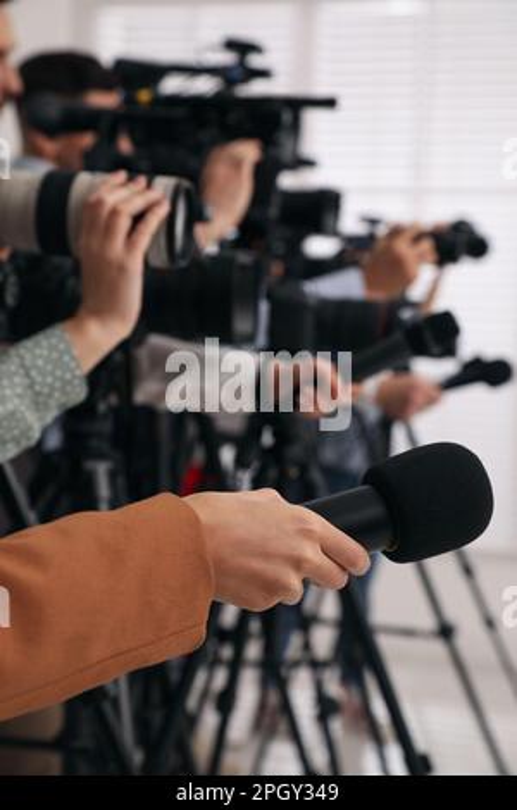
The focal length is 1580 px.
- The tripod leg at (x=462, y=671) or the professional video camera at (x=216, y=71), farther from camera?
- The tripod leg.
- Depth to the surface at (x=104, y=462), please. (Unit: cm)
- 215 centimetres.
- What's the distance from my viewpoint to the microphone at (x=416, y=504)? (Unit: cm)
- 139 centimetres.
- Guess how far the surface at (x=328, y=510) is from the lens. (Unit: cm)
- 139 centimetres.
